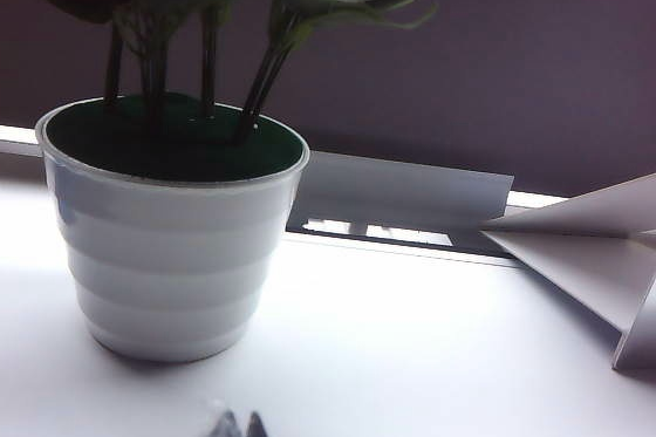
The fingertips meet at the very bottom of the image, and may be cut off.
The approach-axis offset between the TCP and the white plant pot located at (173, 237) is 18 cm.
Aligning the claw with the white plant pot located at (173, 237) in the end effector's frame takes 5 cm left and 7 cm down.
